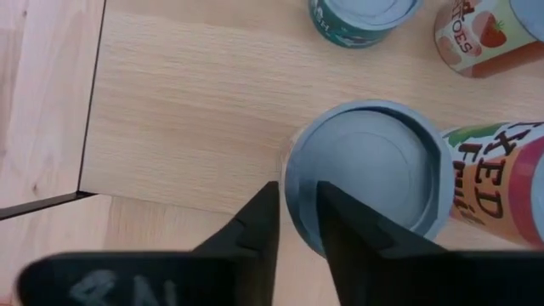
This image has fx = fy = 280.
- Where is the teal tin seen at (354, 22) left-right relative to the gripper fingers, and how far? Use centimeters. Just the number. Count right as positive.
= 3.6
- How far must the end effector move forward until its tips are level with the can seen at (497, 150)? Use centimeters. Just the number.
= 2.5
- Does pointing the jaws straight at the can seen at (497, 150) require an upward or a downward shift in the gripper camera image?
= up
- Relative to my gripper, is the can seen at (497, 150) on the left or the right?
= right
- Find how much the teal tin is above or below the end effector axis, per the wrist camera. Use centimeters. Just the number. Count up as positive.
= 7.1
